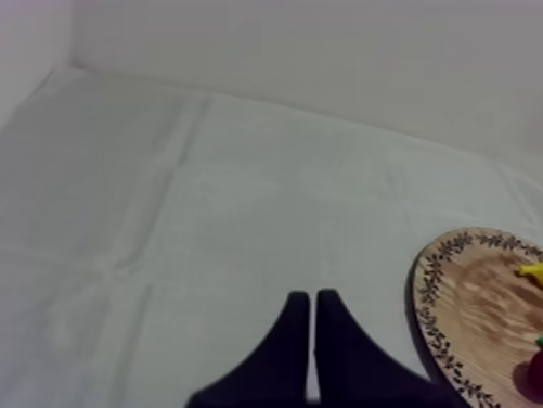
Which of point (191,366) and point (43,65) is the camera farther from?
Point (43,65)
Of point (128,367) and point (142,18), which lies nearer to the camera?
Point (128,367)
Could you estimate how far point (268,211) is from the camera? Round it.
Around 0.46 m
Point (473,84) — depth? Round it.
Around 0.65 m
How far is point (447,385) from me, looking through this camera? Round it.
Around 0.30 m
What is the distance between point (268,211) and point (43,65), measured point to point? Round it.
Around 0.44 m
If you measured straight from point (473,84) to point (142,18) with a ruler, what would you get? Round it.
Around 0.57 m
